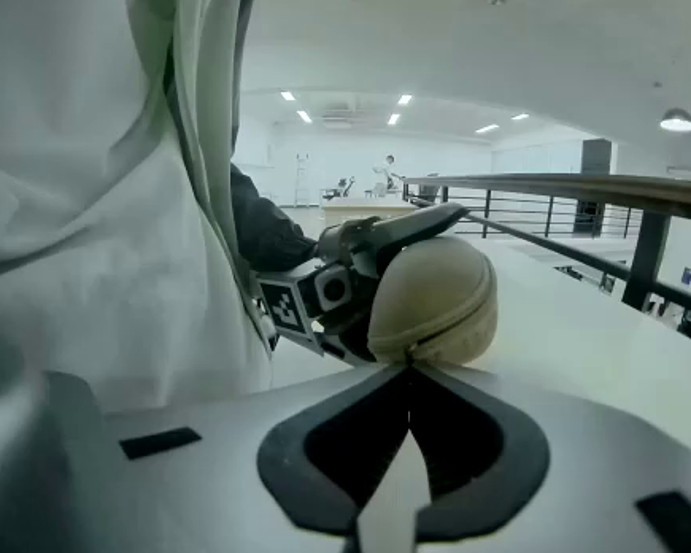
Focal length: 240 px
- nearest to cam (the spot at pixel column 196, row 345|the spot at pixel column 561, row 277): spot at pixel column 196, row 345
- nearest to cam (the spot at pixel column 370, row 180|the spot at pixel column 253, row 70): spot at pixel column 253, row 70
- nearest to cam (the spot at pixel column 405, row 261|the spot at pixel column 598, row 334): spot at pixel column 405, row 261
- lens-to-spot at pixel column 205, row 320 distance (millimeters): 161
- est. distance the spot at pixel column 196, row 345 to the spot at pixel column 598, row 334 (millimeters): 484
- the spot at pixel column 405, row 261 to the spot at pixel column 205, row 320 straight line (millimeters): 139
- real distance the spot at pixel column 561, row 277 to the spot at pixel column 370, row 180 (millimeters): 5084
